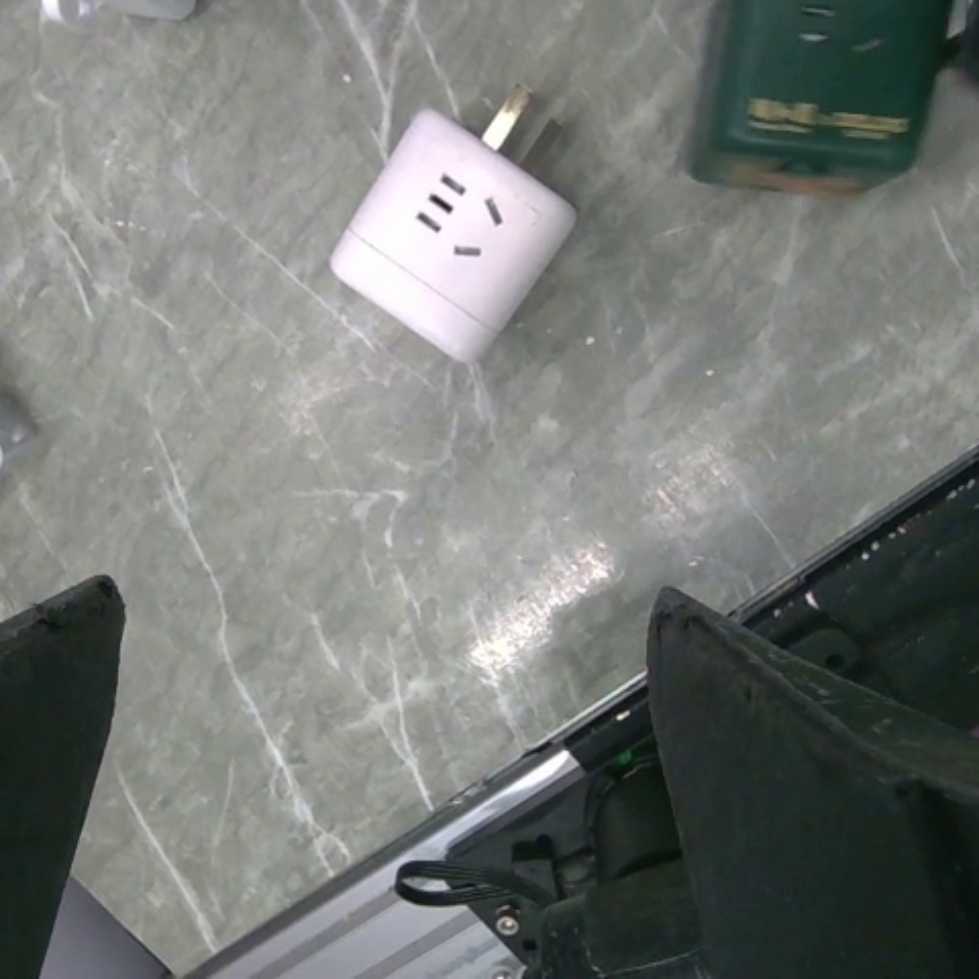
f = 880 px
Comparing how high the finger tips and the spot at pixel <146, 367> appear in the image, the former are lower.
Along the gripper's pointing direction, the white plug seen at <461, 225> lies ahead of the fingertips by 15 centimetres.
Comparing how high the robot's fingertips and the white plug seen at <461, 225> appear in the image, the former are lower.
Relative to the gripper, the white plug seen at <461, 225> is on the right.
